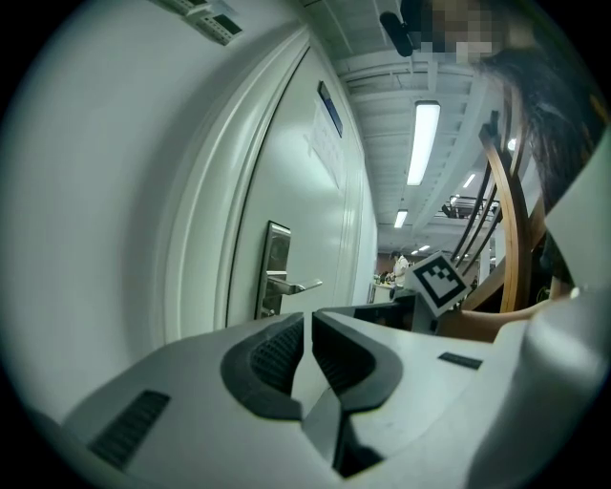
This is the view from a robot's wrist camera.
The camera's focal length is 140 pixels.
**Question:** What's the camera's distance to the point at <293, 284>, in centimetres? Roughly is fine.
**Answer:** roughly 28 centimetres

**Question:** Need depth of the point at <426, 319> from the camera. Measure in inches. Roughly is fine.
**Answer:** roughly 5 inches

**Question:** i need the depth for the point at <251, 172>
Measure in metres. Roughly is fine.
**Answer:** roughly 0.23 metres

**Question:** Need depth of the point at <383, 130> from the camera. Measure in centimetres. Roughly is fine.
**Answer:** roughly 123 centimetres

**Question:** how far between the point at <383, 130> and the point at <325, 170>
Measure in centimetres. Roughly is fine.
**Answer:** roughly 143 centimetres

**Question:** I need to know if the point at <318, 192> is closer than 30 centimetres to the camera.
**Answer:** nope

